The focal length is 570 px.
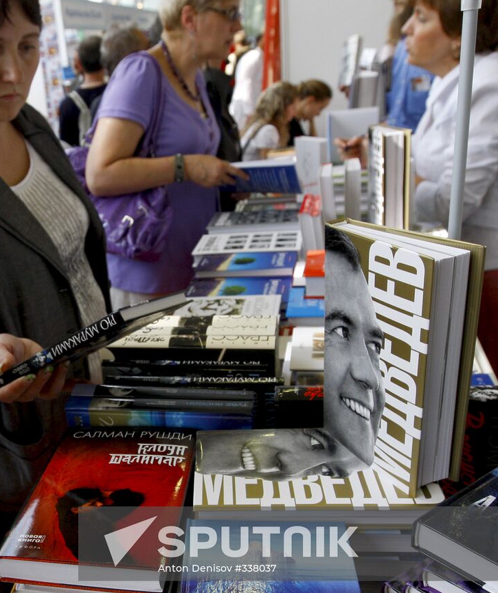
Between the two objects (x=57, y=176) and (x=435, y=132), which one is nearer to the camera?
(x=57, y=176)

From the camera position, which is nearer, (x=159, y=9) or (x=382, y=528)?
(x=382, y=528)

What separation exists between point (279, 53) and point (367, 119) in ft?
14.1

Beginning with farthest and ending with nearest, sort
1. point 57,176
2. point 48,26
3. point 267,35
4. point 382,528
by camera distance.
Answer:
point 267,35
point 48,26
point 57,176
point 382,528

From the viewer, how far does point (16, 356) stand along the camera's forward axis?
89 centimetres

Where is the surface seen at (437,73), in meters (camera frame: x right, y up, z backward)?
(0.67, 0.80, -2.07)

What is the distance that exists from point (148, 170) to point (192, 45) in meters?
0.49

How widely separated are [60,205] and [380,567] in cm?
102

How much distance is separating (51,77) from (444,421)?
4.92m

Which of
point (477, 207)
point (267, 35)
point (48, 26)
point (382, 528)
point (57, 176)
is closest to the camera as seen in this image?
point (382, 528)

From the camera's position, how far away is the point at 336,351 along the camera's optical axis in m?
0.78

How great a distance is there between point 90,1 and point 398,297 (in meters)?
5.04

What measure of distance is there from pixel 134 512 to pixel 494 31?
1795mm

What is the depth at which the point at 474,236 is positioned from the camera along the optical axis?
1.92 metres

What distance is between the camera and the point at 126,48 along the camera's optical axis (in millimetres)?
3558

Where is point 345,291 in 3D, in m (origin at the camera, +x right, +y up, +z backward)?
(0.13, 0.01, -0.75)

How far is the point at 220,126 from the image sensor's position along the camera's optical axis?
2.49 meters

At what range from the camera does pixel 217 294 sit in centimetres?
147

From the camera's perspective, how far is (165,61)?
1965 millimetres

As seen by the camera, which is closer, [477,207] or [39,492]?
[39,492]

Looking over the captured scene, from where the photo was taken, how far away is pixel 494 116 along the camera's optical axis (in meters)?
1.71

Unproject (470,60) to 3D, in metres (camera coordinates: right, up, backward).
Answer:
(0.27, 0.28, -0.70)

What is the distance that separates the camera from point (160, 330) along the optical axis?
1.01 metres
